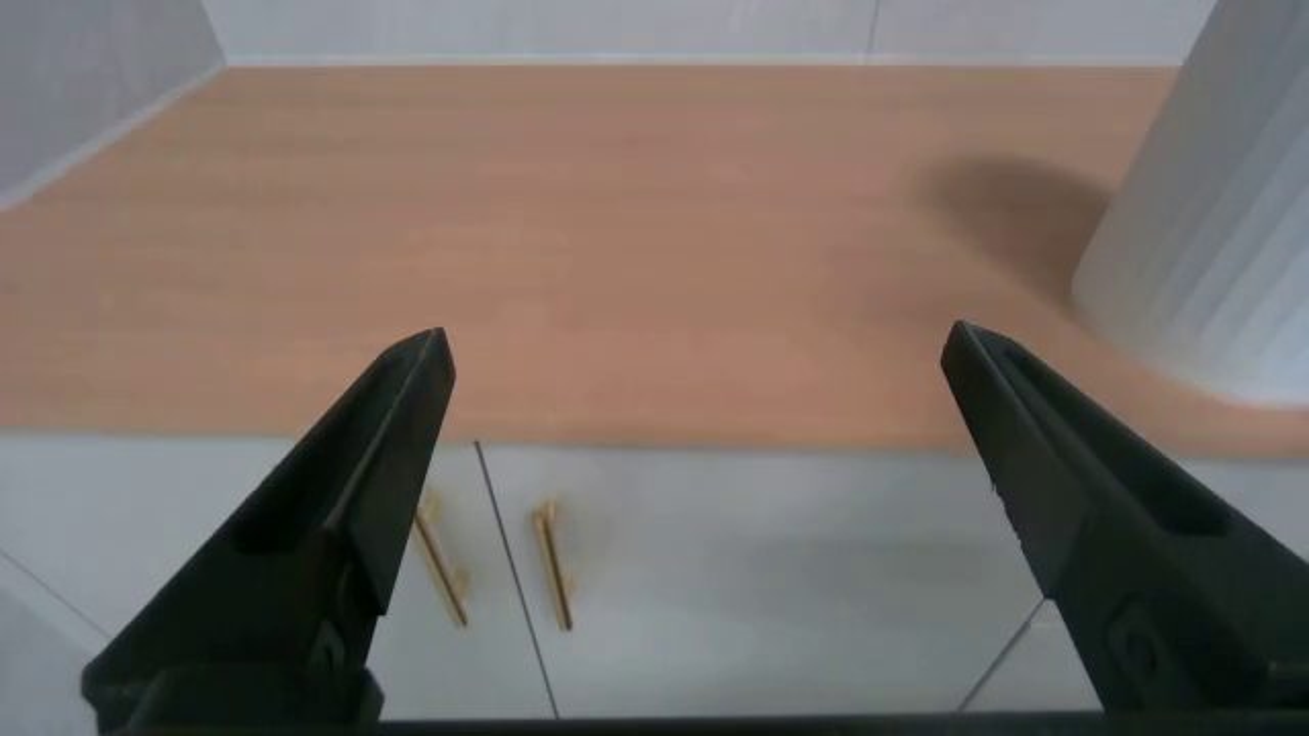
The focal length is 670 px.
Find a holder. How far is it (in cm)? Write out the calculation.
Pixel: (1207, 225)
Endpoints: (1190, 50), (1190, 383)
Apparent size = 383 - 50 = 333 px
True size ≈ 16.7 cm
Distance from the camera = focal length · true size / apparent size = 670 · 16.7 / 333 = 33.6 cm
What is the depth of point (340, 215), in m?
0.52
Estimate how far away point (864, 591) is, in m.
0.49
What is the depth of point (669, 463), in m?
0.37
